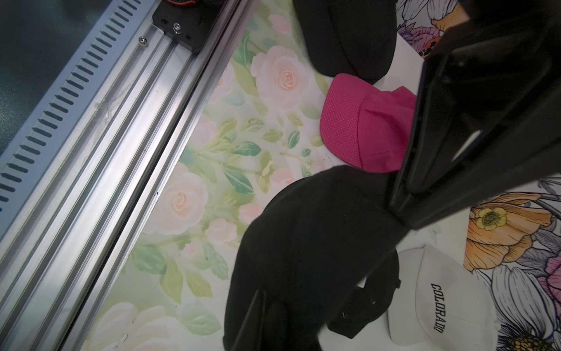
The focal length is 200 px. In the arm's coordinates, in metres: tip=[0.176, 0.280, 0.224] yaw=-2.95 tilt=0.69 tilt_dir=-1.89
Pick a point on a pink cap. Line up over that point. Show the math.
Pink cap: at (363, 122)
Going straight down, the gripper lands at: (222, 237)
Error right in the image ≈ 0.246 m
Error up in the image ≈ 0.192 m
Image right, in the arm's axes = (cos(yaw), sin(yaw)) = (cos(-2.95), sin(-2.95)) = (-0.982, -0.190)
Image up, in the arm's axes = (-sin(yaw), cos(yaw)) = (0.190, -0.982)
Move = error right × image right + error up × image up = 0.246 × (-0.982, -0.190) + 0.192 × (0.190, -0.982) = (-0.205, -0.235) m
Target = tip + move = (0.176, 0.280) + (-0.205, -0.235) = (-0.029, 0.045) m
Length of the move = √((-0.205)² + (-0.235)²) = 0.312 m
Lined up before the move (within 0.02 m)? 0.312 ≥ 0.02, so no
